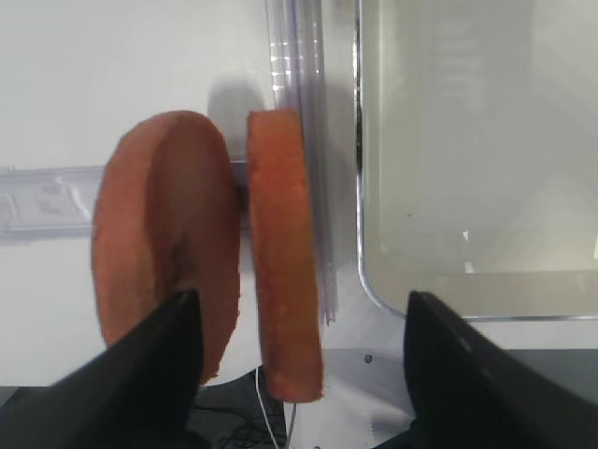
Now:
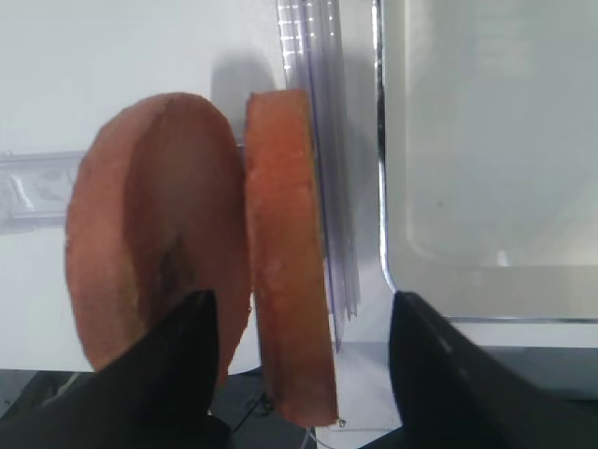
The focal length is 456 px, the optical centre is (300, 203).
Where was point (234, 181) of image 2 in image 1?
[228, 191]
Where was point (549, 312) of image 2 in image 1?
[507, 312]
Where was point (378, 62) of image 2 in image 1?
[357, 89]
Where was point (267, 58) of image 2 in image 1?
[259, 85]
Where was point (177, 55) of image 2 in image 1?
[177, 81]
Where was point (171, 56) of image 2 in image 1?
[172, 81]
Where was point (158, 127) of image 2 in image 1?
[171, 138]
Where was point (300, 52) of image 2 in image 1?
[288, 81]
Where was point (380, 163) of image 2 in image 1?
[358, 177]
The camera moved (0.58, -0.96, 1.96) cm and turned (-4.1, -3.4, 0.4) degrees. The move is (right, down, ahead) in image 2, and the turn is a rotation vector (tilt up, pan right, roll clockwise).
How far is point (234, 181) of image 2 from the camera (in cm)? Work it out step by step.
Same point in image 1: (228, 191)
Lens distortion: small
Corrected for the turn = (228, 191) rotated by (4.1, 3.4, -0.4) degrees = (255, 159)
Disparity in y = 159 - 181 = -22 px
Pixels from centre = 159 - 203 = -44 px
Depth = (focal length · move down - pixels from centre · move ahead) / disparity = (456 · (-0.96) - (-44) · 1.96) / (-22) = (-437.76 - (-86.24)) / (-22) = -351.52 / (-22) = 16.0 cm
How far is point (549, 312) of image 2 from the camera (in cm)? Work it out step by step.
Same point in image 1: (507, 312)
Lens distortion: small
Corrected for the turn = (507, 312) rotated by (4.1, 3.4, -0.4) degrees = (538, 279)
Disparity in y = 279 - 312 = -33 px
Pixels from centre = 279 - 203 = 76 px
Depth = (focal length · move down - pixels from centre · move ahead) / disparity = (456 · (-0.96) - 76 · 1.96) / (-33) = (-437.76 - 148.96) / (-33) = -586.72 / (-33) = 17.8 cm
